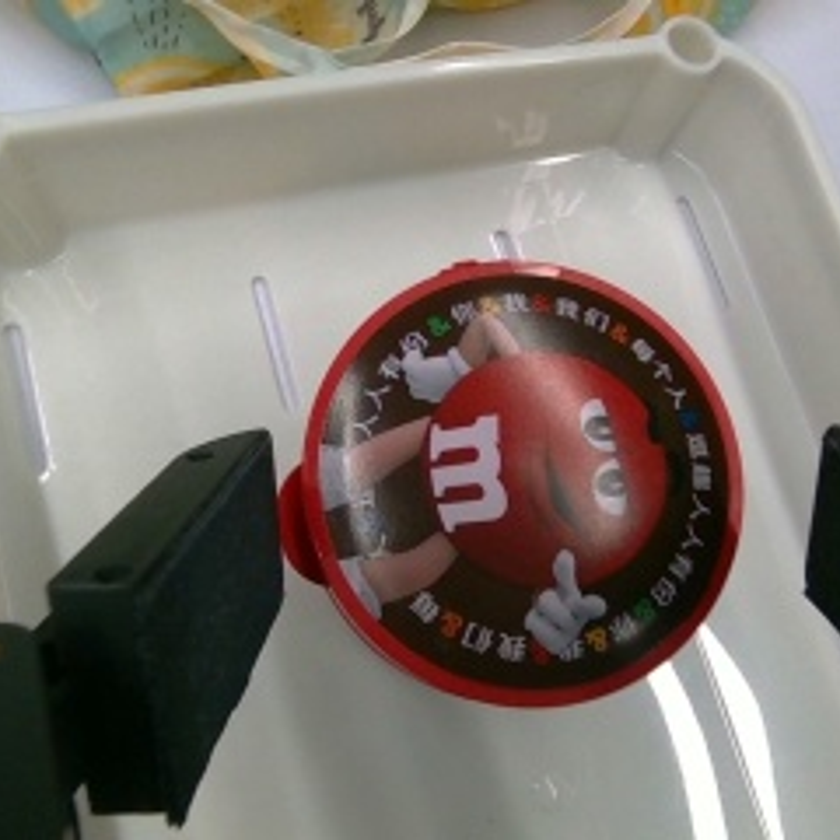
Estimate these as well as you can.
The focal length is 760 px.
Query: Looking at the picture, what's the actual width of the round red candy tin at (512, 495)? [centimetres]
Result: roughly 6.3 centimetres
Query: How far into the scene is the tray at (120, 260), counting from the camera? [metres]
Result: I'd say 0.180 metres.
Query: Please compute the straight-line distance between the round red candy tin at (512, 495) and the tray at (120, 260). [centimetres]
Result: Just about 12.7 centimetres.
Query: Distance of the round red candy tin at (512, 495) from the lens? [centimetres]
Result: It's about 10.5 centimetres away.
